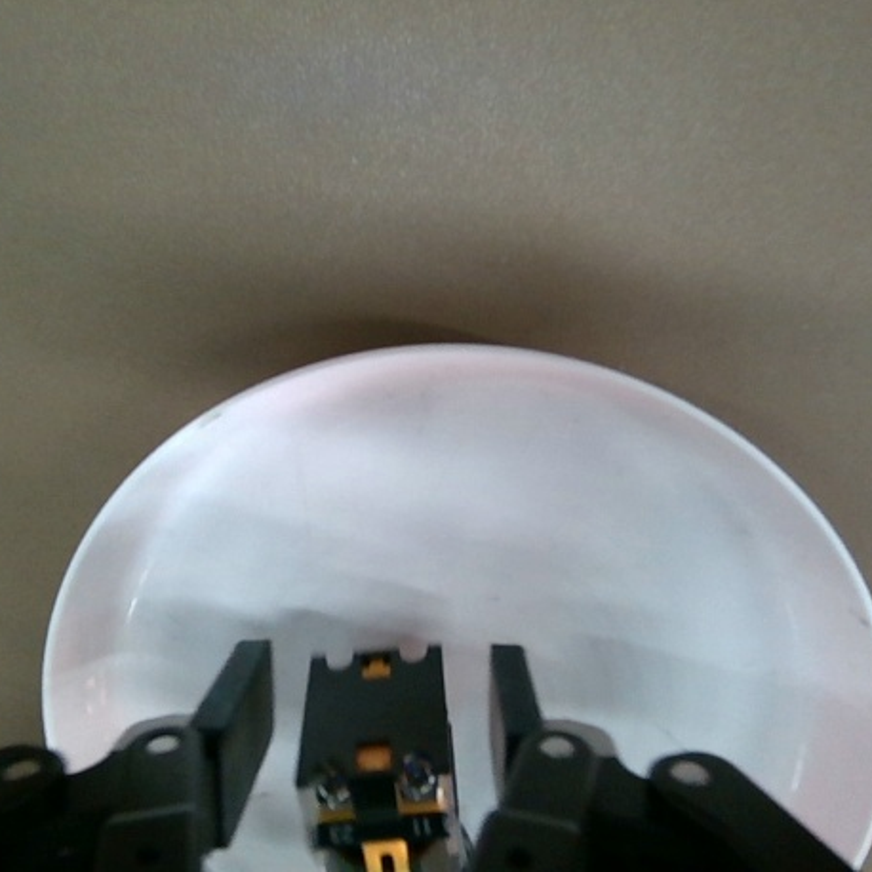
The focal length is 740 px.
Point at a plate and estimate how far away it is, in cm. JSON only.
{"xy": [463, 499], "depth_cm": 16.1}
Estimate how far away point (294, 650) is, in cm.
17.3
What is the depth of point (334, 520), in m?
0.164
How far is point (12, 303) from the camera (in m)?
0.158
